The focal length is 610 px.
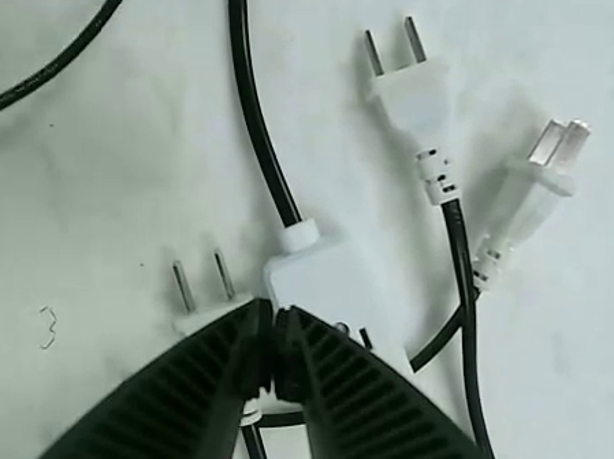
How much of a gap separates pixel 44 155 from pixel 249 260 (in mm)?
67

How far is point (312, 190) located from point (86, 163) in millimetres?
67

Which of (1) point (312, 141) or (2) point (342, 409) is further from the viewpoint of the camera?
(1) point (312, 141)

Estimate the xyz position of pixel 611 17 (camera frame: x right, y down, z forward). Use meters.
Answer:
(0.092, -0.064, 0.187)

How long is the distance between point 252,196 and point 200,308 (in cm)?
3.8

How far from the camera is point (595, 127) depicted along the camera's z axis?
19.0 centimetres

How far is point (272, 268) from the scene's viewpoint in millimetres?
174

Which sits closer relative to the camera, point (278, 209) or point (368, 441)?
point (368, 441)

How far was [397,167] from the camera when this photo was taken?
18.8cm

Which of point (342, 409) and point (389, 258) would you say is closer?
point (342, 409)

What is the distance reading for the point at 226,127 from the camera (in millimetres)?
184

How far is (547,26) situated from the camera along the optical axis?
186mm

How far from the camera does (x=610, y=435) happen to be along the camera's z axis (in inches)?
8.04

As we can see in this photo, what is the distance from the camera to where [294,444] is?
201 millimetres

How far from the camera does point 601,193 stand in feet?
0.63

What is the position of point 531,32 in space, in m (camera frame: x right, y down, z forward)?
(0.067, -0.059, 0.186)

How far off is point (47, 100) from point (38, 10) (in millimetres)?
25

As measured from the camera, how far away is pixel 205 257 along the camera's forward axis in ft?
0.62

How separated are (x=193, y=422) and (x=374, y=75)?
0.12 metres

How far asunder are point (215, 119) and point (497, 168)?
8.7cm

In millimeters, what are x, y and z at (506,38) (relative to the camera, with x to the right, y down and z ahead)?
(60, -57, 186)
